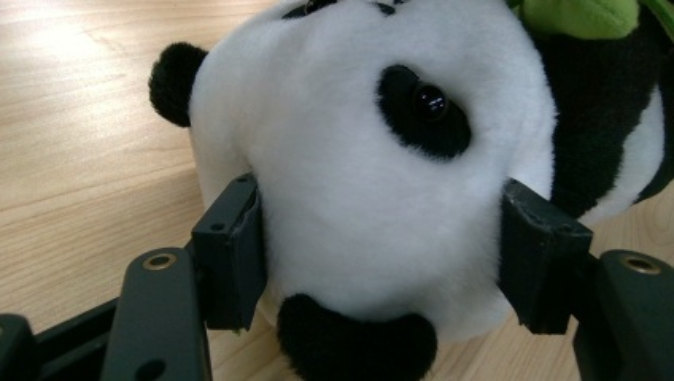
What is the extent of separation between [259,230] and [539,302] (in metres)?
0.063

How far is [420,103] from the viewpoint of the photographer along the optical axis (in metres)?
0.094

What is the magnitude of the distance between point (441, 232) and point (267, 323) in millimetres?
78

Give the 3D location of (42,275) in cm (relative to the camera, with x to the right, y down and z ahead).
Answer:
(-10.3, 3.0, 12.0)

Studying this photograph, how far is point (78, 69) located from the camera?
0.620ft

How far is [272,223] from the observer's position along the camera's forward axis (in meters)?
0.086

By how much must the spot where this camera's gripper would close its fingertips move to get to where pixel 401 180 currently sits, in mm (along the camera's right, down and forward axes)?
(7, -5, -21)

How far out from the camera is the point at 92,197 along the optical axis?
14.3 centimetres

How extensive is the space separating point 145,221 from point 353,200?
100 mm

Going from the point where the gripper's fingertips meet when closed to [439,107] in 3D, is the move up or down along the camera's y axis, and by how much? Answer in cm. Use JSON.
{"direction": "up", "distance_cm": 2.5}

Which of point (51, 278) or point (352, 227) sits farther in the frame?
point (51, 278)

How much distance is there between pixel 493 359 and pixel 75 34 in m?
0.287

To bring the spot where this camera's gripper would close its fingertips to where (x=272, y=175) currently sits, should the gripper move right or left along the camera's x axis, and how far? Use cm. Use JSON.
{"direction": "left", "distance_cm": 2.6}

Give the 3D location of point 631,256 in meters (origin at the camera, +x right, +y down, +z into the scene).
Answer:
(0.055, 0.012, 0.064)

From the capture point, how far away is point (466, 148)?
0.087 meters

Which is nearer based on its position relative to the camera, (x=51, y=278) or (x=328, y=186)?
(x=328, y=186)

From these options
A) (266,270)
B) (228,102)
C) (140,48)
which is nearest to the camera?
(266,270)

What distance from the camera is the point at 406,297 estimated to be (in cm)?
9.0

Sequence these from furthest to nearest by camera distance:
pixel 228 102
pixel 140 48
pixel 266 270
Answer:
pixel 140 48, pixel 228 102, pixel 266 270

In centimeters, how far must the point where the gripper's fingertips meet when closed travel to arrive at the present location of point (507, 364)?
10.4

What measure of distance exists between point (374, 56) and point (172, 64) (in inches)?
2.76

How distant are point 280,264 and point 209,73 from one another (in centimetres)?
7.6

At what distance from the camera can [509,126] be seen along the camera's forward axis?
0.092 meters

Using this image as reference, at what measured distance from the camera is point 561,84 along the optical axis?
0.102m

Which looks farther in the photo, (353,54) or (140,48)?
(140,48)

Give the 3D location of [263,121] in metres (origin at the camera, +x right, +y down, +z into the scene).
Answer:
(-0.022, -0.021, 0.104)

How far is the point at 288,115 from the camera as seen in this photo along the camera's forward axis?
97 mm
